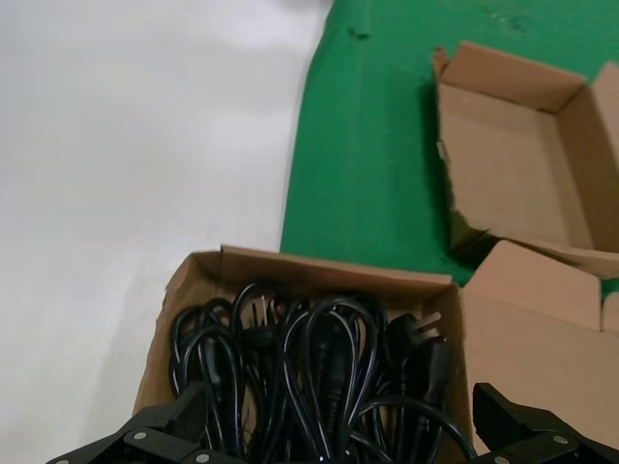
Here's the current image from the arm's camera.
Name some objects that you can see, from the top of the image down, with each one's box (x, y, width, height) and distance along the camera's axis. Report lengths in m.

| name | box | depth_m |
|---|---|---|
| brown cardboard box | [433, 44, 186, 233] | 0.461 |
| brown cardboard box | [134, 242, 485, 205] | 0.312 |
| black power cable | [170, 281, 305, 183] | 0.222 |

